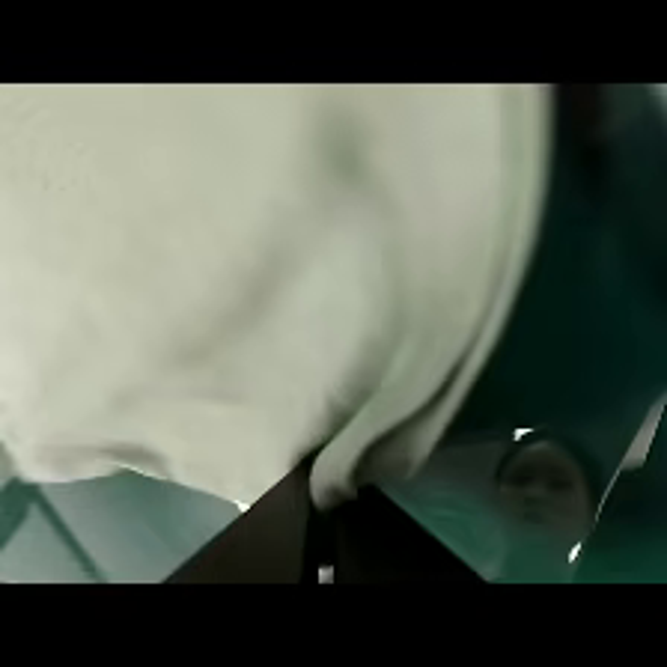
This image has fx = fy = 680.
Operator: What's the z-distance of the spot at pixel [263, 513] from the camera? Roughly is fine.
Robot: 5in.
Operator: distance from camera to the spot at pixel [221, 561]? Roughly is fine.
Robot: 4in.
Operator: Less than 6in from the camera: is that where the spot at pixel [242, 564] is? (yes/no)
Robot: Yes.
